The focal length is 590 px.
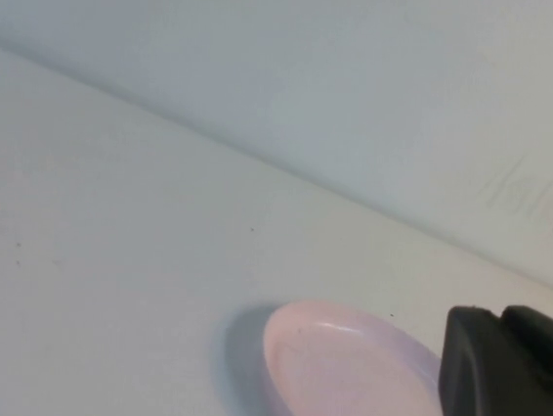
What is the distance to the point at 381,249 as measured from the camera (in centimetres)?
65.7

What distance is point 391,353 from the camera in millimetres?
456

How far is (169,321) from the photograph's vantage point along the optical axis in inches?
15.20

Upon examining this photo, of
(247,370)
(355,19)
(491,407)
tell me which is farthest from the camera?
(355,19)

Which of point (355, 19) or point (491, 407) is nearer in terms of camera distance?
point (491, 407)

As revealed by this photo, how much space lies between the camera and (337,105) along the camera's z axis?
27.59 inches

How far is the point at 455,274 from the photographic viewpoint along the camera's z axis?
2.253ft

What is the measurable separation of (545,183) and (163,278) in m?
0.508

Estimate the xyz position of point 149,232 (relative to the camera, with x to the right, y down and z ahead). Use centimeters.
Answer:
(-10.2, 2.0, 47.3)

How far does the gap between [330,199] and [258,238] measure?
0.203 meters

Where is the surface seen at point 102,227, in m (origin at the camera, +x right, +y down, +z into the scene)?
(-0.133, 0.015, 0.449)

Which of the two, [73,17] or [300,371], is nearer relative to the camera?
[300,371]

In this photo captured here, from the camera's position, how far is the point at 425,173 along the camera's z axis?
2.396 ft

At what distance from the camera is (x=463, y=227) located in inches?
29.90

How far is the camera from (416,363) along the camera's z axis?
0.450m

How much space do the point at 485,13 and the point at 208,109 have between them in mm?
325

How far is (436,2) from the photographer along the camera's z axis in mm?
639

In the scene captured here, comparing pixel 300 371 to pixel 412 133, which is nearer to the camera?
pixel 300 371

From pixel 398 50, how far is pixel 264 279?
32.8 centimetres

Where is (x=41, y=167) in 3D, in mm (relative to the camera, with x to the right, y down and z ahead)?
(-194, -33, 489)

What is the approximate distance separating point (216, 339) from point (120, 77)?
427 mm

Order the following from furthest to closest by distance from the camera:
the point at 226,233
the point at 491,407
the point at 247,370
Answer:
the point at 226,233 > the point at 247,370 > the point at 491,407

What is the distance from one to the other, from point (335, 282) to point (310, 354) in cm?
13.1
